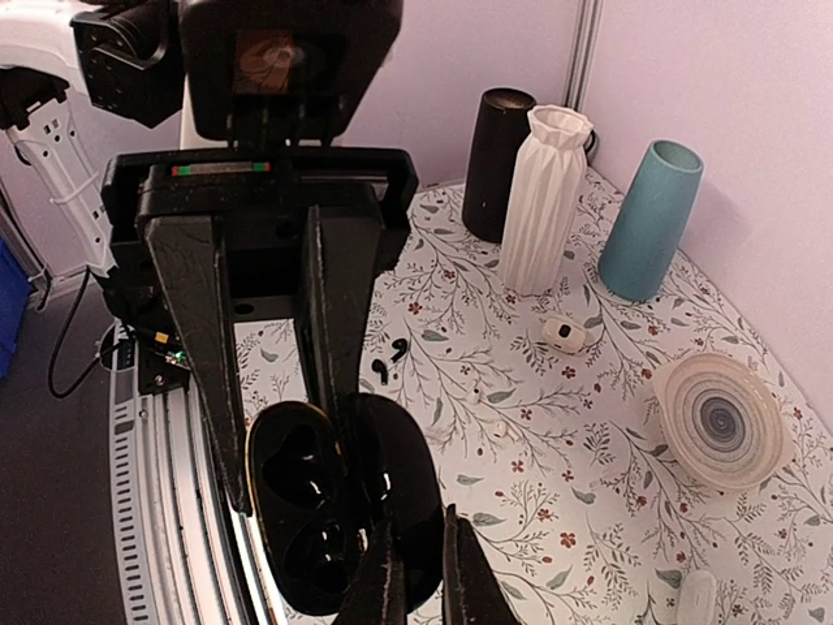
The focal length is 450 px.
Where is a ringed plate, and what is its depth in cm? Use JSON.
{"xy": [723, 419], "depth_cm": 44.0}
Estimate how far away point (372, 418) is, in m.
0.096
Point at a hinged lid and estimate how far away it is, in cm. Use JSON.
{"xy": [414, 456], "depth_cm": 9.2}
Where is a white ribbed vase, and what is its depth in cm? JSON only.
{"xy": [547, 195], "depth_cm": 45.9}
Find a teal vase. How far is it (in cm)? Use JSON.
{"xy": [651, 222], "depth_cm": 47.8}
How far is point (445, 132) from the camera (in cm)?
74.3
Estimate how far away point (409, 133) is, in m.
0.719
